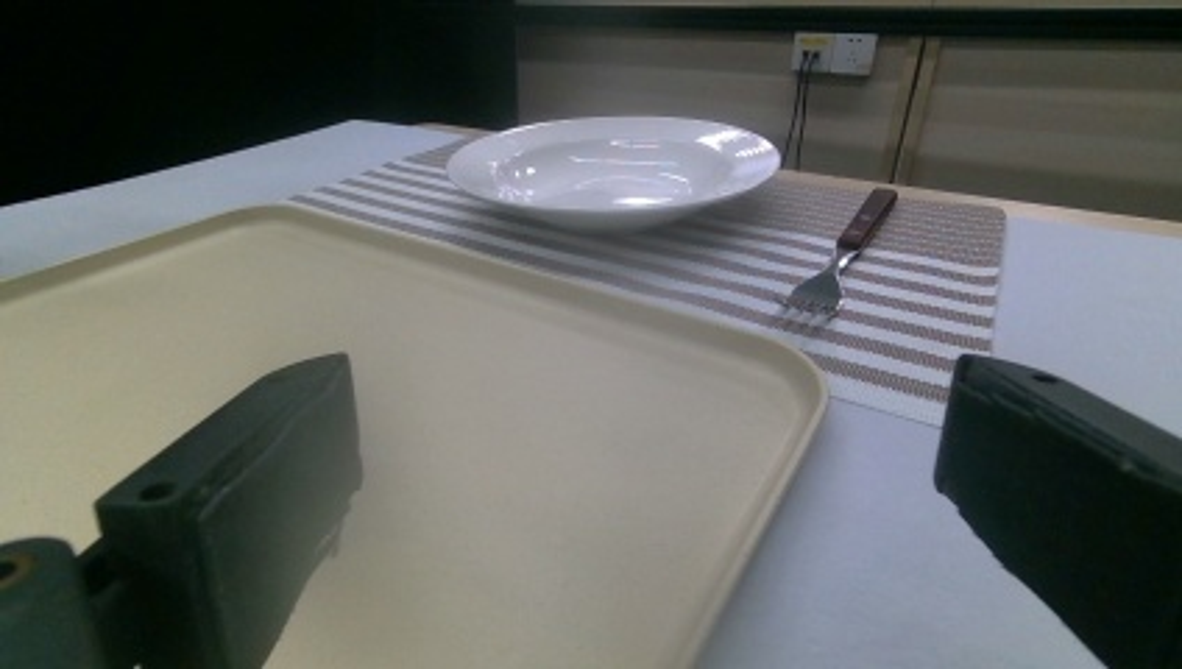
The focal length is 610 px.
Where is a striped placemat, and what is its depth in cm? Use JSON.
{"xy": [715, 263], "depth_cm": 32.8}
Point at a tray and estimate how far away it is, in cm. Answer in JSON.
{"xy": [589, 425], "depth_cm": 21.3}
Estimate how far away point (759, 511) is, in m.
0.169
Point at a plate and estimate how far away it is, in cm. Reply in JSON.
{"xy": [617, 174], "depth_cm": 44.3}
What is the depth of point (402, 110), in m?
1.085
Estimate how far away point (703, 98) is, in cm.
149.1
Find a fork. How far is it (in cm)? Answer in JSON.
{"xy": [818, 296], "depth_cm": 28.9}
